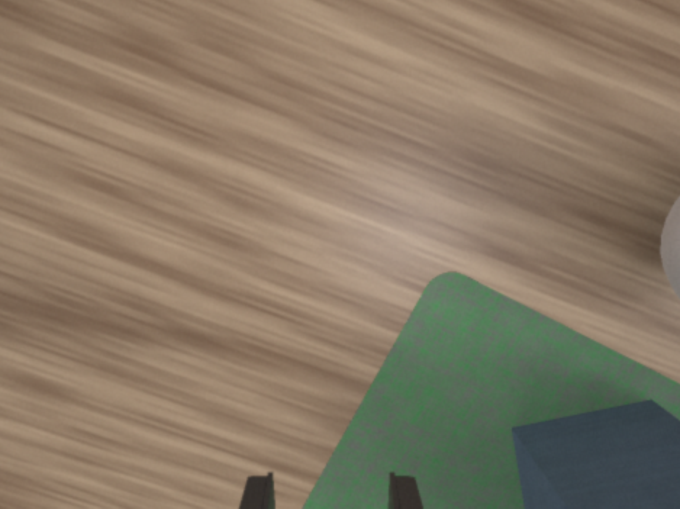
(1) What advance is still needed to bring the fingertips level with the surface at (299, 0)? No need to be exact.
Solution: Close to 3in.
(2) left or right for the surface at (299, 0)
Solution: Left!
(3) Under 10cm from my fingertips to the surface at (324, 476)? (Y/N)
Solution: Y
